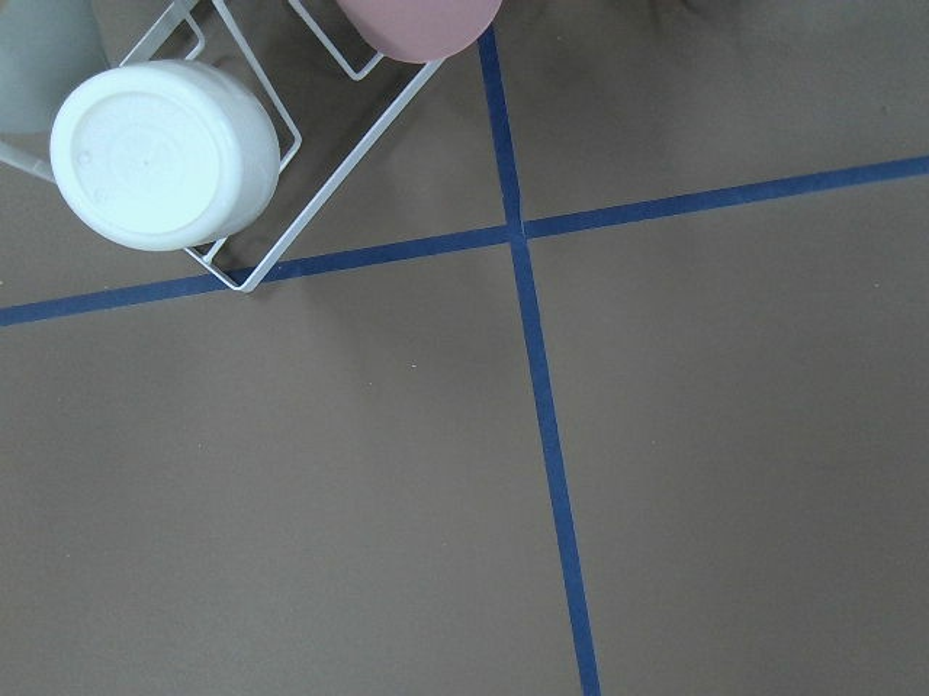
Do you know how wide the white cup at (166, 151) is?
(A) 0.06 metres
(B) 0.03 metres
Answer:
(A) 0.06 metres
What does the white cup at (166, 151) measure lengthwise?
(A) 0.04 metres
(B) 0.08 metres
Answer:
(B) 0.08 metres
